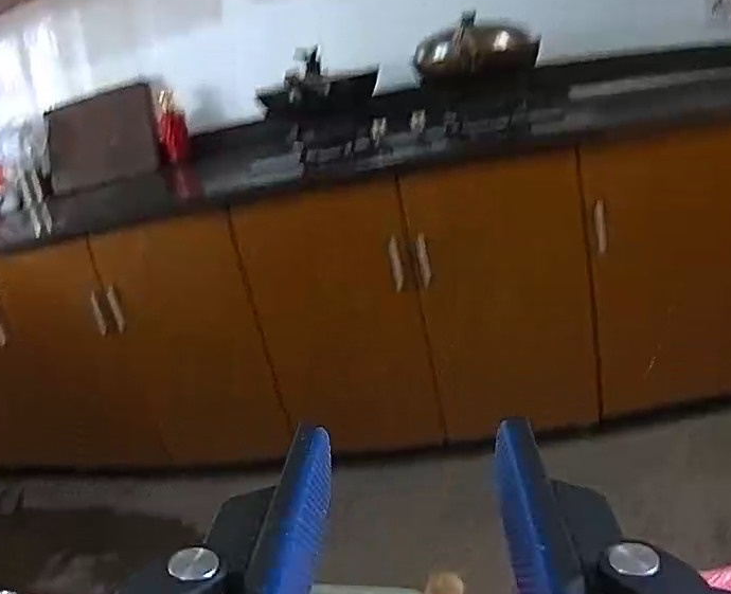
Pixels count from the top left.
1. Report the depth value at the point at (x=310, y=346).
Somewhere near 1.54 metres.
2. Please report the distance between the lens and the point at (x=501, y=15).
Estimated at 1.71 metres.
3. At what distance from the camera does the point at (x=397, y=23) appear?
The point at (x=397, y=23) sits about 1.77 metres away.
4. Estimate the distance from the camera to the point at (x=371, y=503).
About 1.54 metres from the camera.
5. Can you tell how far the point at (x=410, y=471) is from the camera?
I'd say 1.62 metres.
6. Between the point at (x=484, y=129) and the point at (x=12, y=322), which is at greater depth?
It's the point at (x=12, y=322).
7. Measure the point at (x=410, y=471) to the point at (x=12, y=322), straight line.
I'd say 1.17 metres.
